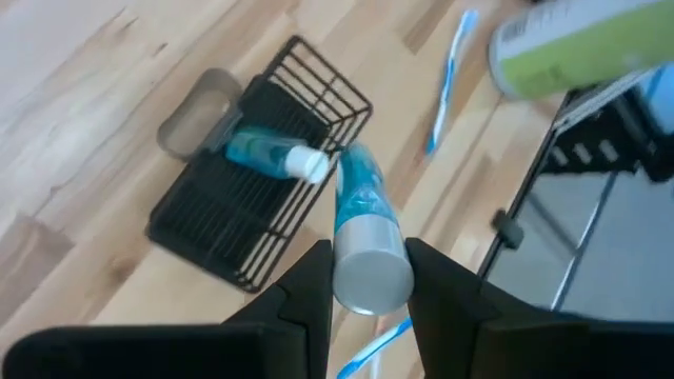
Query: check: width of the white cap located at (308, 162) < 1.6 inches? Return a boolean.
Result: True
